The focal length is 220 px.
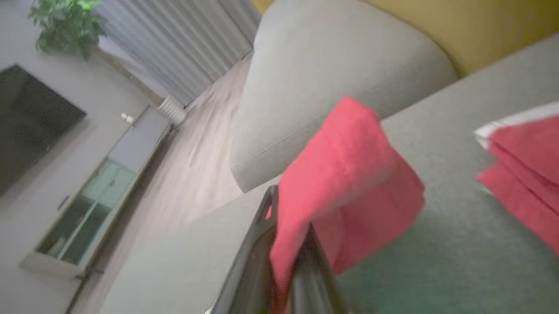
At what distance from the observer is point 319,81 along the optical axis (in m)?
0.494

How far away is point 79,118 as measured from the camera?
2.192m

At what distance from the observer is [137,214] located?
1.963m

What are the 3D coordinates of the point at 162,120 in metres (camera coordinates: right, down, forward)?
(-1.547, -0.714, 2.813)

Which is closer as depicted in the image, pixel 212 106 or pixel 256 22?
pixel 212 106

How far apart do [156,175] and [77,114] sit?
101.4cm

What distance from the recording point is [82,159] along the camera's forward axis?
7.023 feet

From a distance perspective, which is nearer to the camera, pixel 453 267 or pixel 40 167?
pixel 453 267

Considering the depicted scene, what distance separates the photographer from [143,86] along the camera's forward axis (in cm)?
294.8

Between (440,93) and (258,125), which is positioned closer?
(440,93)

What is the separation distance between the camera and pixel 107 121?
2.531 metres

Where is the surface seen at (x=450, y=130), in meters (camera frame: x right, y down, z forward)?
(0.178, -0.046, 0.220)

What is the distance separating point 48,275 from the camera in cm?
157.2

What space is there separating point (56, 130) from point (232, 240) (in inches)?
106.32

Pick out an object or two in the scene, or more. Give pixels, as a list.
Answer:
- red cloth [345, 182]

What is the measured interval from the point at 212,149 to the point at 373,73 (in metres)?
1.520

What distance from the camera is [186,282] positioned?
0.333 metres

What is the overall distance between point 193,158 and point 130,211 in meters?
0.954
